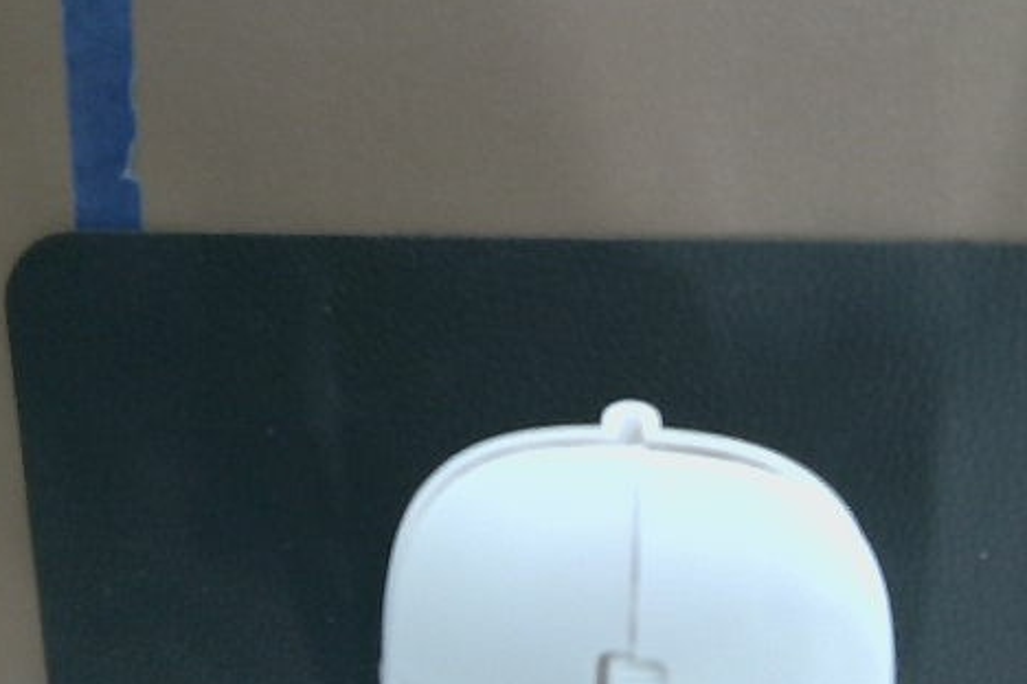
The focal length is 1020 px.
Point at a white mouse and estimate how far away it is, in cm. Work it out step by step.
Pixel: (635, 606)
Edge pixels: (385, 599), (887, 599)
Span in the image = 887 − 385 = 502 px
Actual span ≈ 6.9 cm
Distance = focal length × actual span ÷ span in the image = 1020 × 6.9 ÷ 502 = 14.0 cm
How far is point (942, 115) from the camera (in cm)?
13.7
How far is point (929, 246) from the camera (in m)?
0.141
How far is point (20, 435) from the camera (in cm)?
15.6
